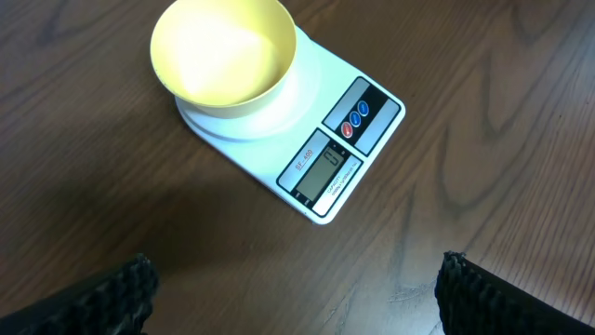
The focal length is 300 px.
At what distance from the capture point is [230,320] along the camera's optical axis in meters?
0.26

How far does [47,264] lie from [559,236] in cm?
47.4

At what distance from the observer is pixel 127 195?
0.29 m

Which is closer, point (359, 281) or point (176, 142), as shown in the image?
point (359, 281)

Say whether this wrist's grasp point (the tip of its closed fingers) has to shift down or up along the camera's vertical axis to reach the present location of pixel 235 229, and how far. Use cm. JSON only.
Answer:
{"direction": "down", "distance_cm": 2.3}

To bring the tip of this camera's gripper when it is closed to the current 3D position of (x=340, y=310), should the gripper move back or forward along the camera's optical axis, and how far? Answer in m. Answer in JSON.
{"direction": "forward", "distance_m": 0.166}

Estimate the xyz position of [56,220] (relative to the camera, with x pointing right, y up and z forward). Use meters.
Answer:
(-0.228, -0.049, 0.279)

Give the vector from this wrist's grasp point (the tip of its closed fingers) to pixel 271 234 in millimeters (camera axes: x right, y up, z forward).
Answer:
(-25, -28, 184)

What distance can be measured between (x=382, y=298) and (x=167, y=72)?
0.27 meters

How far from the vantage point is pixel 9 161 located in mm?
295

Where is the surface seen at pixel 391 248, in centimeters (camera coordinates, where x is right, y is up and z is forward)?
(8.4, -7.5, 27.8)

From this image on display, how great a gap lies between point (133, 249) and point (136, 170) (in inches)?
2.98

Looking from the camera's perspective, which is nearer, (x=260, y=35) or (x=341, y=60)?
(x=260, y=35)

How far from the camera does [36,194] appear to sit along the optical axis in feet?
0.94

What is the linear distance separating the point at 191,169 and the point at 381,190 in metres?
0.19

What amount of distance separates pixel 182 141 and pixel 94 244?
0.12m

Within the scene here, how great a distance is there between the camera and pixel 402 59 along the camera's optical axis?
340mm

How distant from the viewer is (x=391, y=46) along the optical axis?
345 millimetres

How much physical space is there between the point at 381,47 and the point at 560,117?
207mm

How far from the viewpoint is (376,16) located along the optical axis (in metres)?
0.36

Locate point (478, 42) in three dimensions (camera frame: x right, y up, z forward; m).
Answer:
(0.208, 0.147, 0.350)

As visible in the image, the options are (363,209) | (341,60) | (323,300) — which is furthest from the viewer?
(341,60)

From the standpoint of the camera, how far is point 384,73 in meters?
0.33

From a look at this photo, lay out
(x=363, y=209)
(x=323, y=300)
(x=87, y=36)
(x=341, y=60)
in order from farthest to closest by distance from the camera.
(x=87, y=36) → (x=341, y=60) → (x=363, y=209) → (x=323, y=300)

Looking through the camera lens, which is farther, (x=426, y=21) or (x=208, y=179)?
(x=426, y=21)

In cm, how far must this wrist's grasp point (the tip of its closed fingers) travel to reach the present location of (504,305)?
5.5

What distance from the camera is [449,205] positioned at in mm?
291
